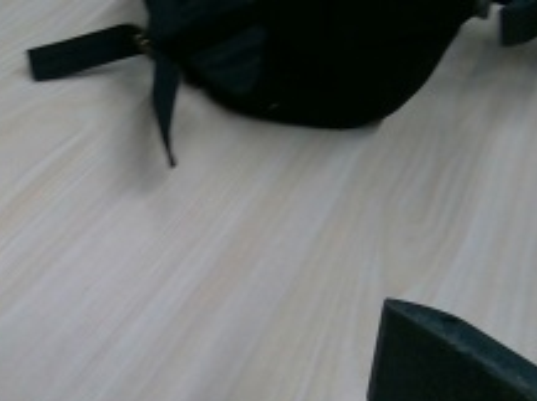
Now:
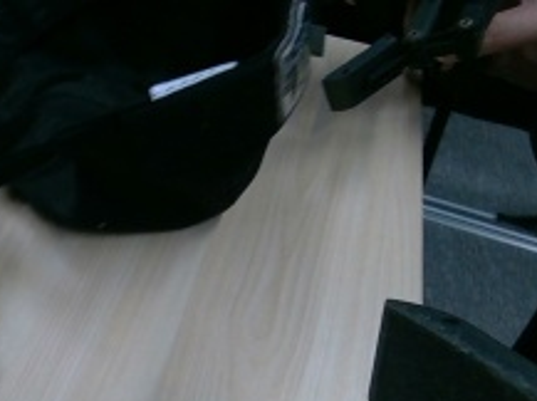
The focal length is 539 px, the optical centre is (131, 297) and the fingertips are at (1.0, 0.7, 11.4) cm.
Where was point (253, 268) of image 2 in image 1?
[409, 170]
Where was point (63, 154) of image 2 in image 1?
[257, 23]
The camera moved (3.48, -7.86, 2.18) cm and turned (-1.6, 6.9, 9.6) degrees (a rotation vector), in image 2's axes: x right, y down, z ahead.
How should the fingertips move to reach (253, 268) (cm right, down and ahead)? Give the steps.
Same point in image 1: (409, 170)
Lens distortion: small
Without the rotation = (409, 170) rotated by (1.6, -6.9, -9.6) degrees = (309, 123)
Shift in y = 123 - 268 = -145 px
Pixels from centre = 123 - 297 = -174 px
Depth = (focal length * move down - pixels from centre * move ahead) / shift = (539 * (-7.86) - (-174) * 2.18) / (-145) = (-4236.54 - (-379.32)) / (-145) = -3857.22 / (-145) = 26.6 cm
Right of the camera = (x - centre x) * depth / focal length = (253 - 131) * 26.6 / 539 = 6.0 cm
Down from the camera = (y - centre y) * depth / focal length = (268 - 297) * 26.6 / 539 = -1.4 cm
Offset = (right, down, depth) - fingertips = (6.0, -1.4, 26.6) - (1.0, 0.7, 11.4) = (5.0, -2.1, 15.2) cm
Is that point where the fingertips would close? no
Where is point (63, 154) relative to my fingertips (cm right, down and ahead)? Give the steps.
Same point in image 1: (257, 23)
Lens distortion: small
Without the rotation = (257, 23) rotated by (1.6, -6.9, -9.6) degrees = (144, -4)
Shift in y = -4 - 154 = -158 px
Pixels from centre = -4 - 297 = -301 px
Depth = (focal length * move down - pixels from centre * move ahead) / shift = (539 * (-7.86) - (-301) * 2.18) / (-158) = (-4236.54 - (-656.18)) / (-158) = -3580.36 / (-158) = 22.7 cm
Right of the camera = (x - centre x) * depth / focal length = (63 - 131) * 22.7 / 539 = -2.9 cm
Down from the camera = (y - centre y) * depth / focal length = (154 - 297) * 22.7 / 539 = -6.0 cm
Offset = (right, down, depth) - fingertips = (-2.9, -6.0, 22.7) - (1.0, 0.7, 11.4) = (-3.9, -6.7, 11.3) cm
Is that point where the fingertips would close? no
